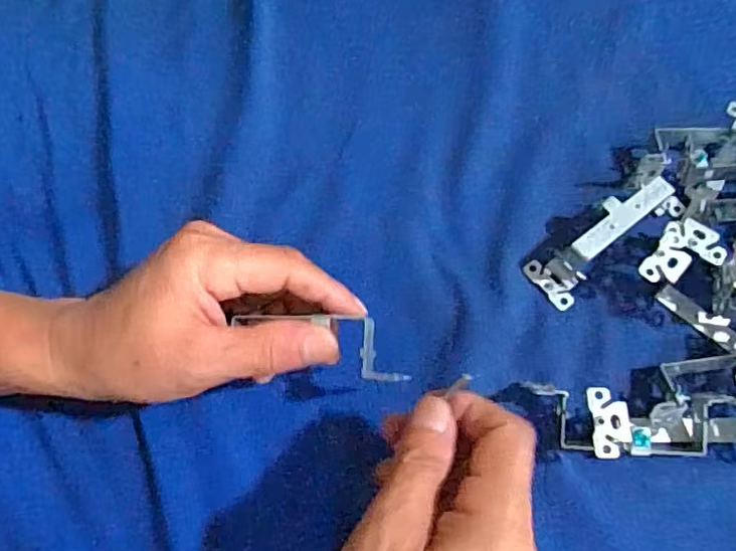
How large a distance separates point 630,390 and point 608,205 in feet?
0.332

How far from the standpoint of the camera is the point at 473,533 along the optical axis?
20.5 centimetres

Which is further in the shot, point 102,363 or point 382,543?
point 102,363

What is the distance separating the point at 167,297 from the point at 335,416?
4.51 inches

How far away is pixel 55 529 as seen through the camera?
0.309 meters

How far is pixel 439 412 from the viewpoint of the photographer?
0.248 m

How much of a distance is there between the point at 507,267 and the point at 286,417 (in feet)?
0.496

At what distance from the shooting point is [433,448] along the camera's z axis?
0.237 meters

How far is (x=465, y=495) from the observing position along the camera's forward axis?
217 mm

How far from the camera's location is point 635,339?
0.326 meters

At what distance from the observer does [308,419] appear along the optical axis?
0.315 m

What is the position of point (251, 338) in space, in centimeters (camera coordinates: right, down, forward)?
(-5.1, 2.8, 26.0)

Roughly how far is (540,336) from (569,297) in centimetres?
2.9

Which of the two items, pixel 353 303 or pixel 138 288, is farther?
pixel 353 303

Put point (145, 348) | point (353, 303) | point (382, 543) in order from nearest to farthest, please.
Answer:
point (382, 543), point (145, 348), point (353, 303)

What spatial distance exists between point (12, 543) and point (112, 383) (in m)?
0.124

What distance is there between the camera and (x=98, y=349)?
0.833 ft

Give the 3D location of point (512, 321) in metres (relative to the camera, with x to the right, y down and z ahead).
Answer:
(0.082, 0.026, 0.334)

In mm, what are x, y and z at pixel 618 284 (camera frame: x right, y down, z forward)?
(143, 5, 338)

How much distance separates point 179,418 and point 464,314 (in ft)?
0.544

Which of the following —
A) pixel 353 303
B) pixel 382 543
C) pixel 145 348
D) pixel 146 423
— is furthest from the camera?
pixel 146 423

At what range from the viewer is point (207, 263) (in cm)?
25.4

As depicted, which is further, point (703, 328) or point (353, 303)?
point (703, 328)
